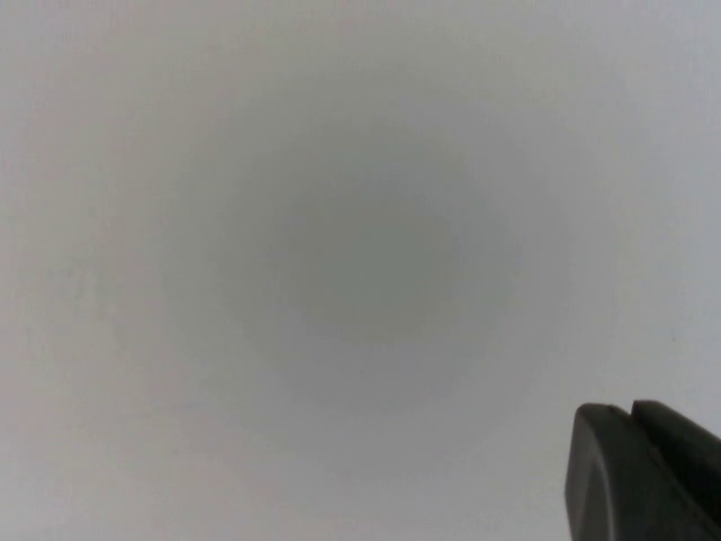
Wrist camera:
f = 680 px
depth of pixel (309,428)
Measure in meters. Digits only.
0.366
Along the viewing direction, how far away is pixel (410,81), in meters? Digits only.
0.361
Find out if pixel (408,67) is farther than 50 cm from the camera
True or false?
false
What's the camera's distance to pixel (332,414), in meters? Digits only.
0.366
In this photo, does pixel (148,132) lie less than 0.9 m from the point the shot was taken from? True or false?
true
